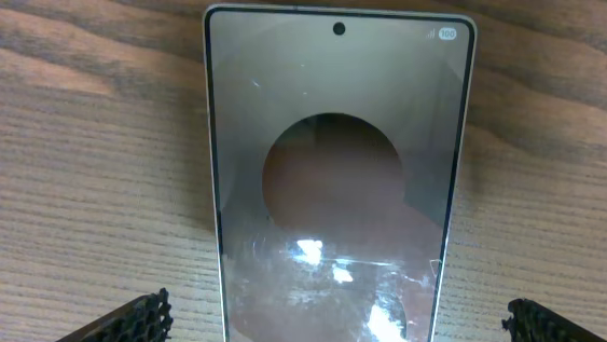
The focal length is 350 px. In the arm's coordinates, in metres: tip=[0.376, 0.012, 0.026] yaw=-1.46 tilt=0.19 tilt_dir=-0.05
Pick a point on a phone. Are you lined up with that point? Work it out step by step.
Phone: at (338, 82)
Where the gripper would land: (341, 275)
Gap right in the picture ≈ -0.001 m
Gap up in the picture ≈ 0.062 m
Picture right, in the arm's axes = (cos(yaw), sin(yaw)) = (cos(-1.46), sin(-1.46)) = (0.111, -0.994)
Picture up, in the arm's axes = (-sin(yaw), cos(yaw)) = (0.994, 0.111)
Move = gap right × picture right + gap up × picture up = -0.001 × (0.111, -0.994) + 0.062 × (0.994, 0.111) = (0.062, 0.008) m
New position = tip + move = (0.376, 0.012) + (0.062, 0.008) = (0.438, 0.020) m
Length of the move = √(0.062² + 0.008²) = 0.063 m
Lined up (within 0.02 m)? 0.063 ≥ 0.02, so no
